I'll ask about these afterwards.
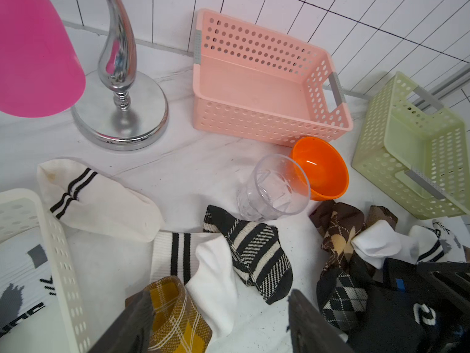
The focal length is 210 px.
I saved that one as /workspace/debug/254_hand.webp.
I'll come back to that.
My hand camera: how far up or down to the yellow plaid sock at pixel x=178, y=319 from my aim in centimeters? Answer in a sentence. On the wrist cam picture, the yellow plaid sock at pixel x=178, y=319 is away from where the fingers aim, vertically, by 11.5 cm down.
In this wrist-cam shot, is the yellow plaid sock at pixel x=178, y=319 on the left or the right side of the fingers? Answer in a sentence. To grasp the yellow plaid sock at pixel x=178, y=319, the jaws have to slide left.
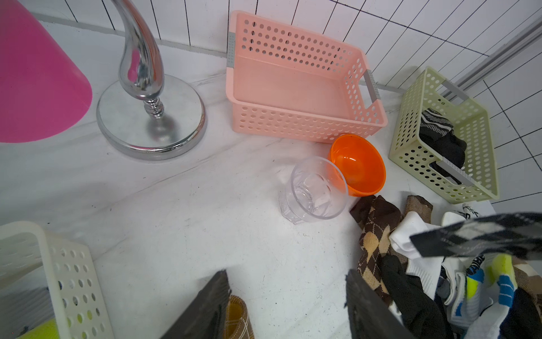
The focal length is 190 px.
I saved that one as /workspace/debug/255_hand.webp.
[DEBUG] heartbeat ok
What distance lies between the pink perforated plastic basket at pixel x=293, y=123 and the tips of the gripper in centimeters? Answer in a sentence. The gap between the jaw tips and the pink perforated plastic basket at pixel x=293, y=123 is about 26.6 cm.
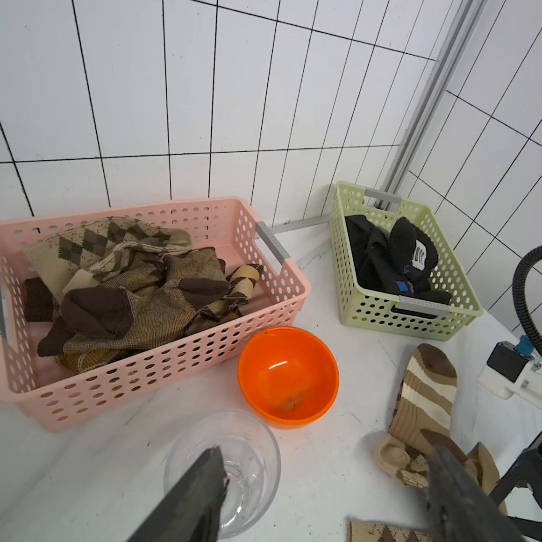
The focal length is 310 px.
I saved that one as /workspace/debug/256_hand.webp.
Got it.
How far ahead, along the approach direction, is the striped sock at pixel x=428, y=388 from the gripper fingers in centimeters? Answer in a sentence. In the gripper's forward direction, the gap from the tips to the striped sock at pixel x=428, y=388 measures 26.1 cm.
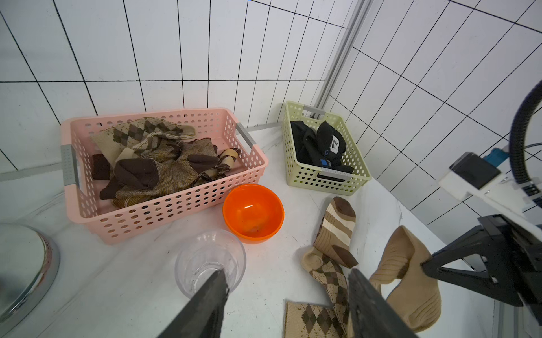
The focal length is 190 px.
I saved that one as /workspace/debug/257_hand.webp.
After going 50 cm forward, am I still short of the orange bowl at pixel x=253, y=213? no
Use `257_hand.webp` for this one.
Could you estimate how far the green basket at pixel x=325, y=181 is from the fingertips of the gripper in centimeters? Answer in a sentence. From the end effector fingertips to the green basket at pixel x=325, y=181 it is 40.3 cm.
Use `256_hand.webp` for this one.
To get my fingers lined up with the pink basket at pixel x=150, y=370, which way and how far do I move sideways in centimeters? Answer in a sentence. With respect to the gripper tips, the lateral displacement of the pink basket at pixel x=150, y=370 is 15.9 cm to the left.
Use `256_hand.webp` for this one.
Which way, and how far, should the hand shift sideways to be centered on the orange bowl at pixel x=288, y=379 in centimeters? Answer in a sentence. The left/right gap between the gripper fingers and the orange bowl at pixel x=288, y=379 measures 3.0 cm to the left.
